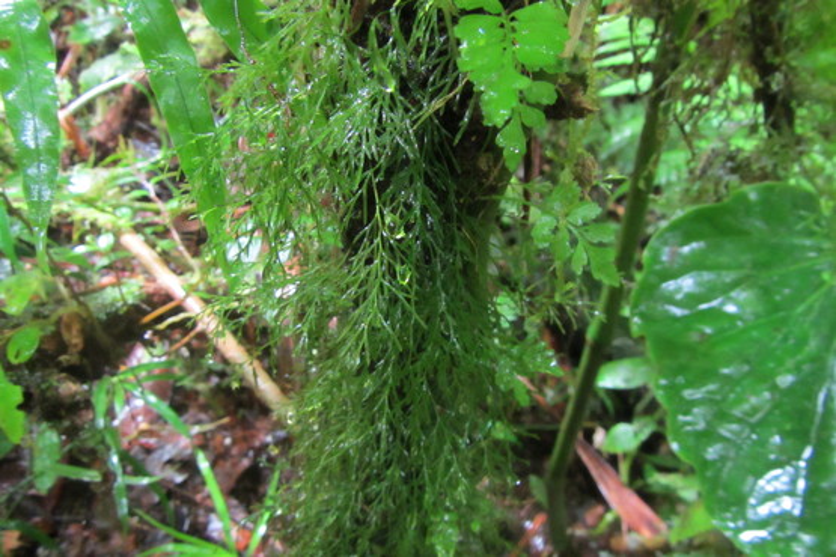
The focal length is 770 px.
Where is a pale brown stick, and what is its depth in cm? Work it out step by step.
Location: (210, 325)
Opposite edges: (124, 232), (286, 413)
Size in the image = √((286 - 124)² + (413 - 232)²) = 243 px
Actual size ≈ 17.2 cm
Distance from the camera = focal length · actual size / size in the image = 770 · 17.2 / 243 = 54.5 cm
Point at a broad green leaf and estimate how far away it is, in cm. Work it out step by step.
Location: (625, 374)
Opposite edges: (595, 378), (652, 369)
Size in the image = √((652 - 595)² + (378 - 369)²) = 58 px
Actual size ≈ 4.5 cm
Distance from the camera = focal length · actual size / size in the image = 770 · 4.5 / 58 = 59.7 cm
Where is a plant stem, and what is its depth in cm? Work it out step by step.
Location: (622, 265)
Opposite edges: (555, 545), (686, 3)
Size in the image = √((686 - 555)² + (545 - 3)²) = 558 px
Actual size ≈ 36.9 cm
Distance from the camera = focal length · actual size / size in the image = 770 · 36.9 / 558 = 50.9 cm
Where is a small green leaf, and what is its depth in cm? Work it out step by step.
Location: (216, 496)
Opposite edges: (198, 449), (234, 550)
Size in the image = √((234 - 198)² + (550 - 449)²) = 107 px
Actual size ≈ 7.5 cm
Distance from the camera = focal length · actual size / size in the image = 770 · 7.5 / 107 = 54.0 cm
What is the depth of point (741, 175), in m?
0.54
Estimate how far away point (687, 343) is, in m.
0.40
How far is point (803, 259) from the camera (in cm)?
39.5
